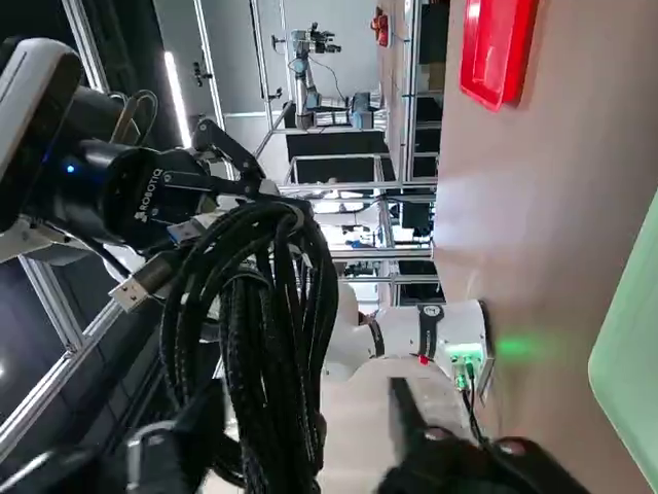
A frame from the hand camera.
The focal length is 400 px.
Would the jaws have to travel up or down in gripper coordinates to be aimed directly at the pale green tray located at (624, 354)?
down
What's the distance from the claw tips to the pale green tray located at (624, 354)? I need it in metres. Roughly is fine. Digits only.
0.42
